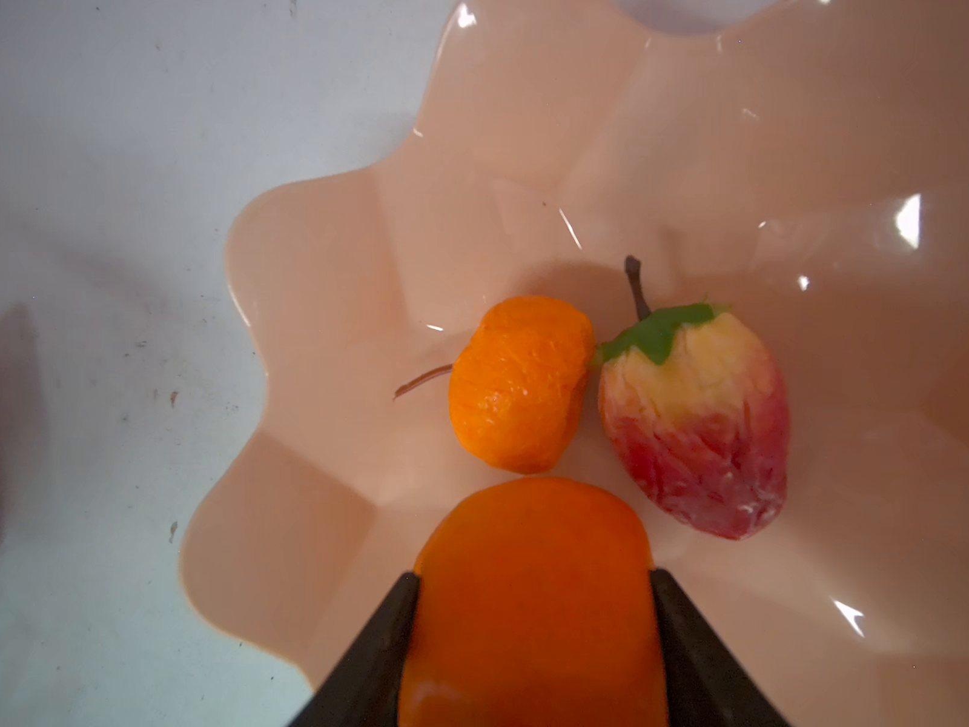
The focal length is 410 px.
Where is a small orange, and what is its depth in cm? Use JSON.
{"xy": [521, 369], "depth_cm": 11.7}
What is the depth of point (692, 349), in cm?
10.5
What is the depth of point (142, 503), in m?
0.217
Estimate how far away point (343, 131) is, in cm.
19.4
